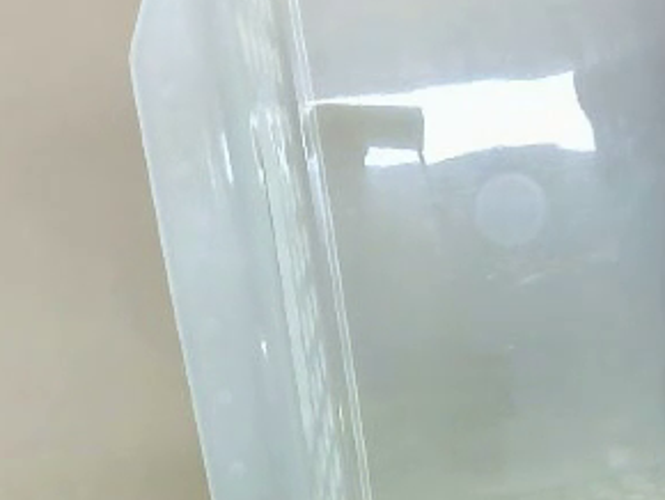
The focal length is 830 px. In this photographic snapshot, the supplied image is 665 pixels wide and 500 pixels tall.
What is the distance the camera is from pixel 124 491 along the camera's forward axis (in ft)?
0.76

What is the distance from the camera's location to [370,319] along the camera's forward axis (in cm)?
21.4

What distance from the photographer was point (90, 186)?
0.726 feet

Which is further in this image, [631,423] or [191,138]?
[631,423]

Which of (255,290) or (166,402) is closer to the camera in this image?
(255,290)

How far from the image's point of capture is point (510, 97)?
0.667 feet

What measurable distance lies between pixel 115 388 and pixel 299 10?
0.12 m

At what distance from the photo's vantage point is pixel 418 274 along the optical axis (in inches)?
8.32

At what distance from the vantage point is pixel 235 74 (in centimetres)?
10.4

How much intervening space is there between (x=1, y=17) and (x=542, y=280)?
16.6 centimetres

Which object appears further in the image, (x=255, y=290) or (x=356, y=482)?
(x=356, y=482)

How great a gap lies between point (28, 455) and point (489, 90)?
16.8cm

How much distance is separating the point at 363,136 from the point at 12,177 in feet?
0.33

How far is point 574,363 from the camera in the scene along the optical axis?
0.21 meters

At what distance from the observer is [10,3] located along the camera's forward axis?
0.22 meters

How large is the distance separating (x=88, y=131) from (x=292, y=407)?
0.442ft

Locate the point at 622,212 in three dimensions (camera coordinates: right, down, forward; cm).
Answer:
(7.4, -1.1, 20.4)

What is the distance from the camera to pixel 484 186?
8.13 inches

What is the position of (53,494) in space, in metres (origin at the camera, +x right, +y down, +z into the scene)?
(-0.084, 0.073, 0.234)

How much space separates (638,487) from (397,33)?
136mm

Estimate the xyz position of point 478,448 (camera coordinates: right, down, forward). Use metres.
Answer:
(0.039, 0.052, 0.214)
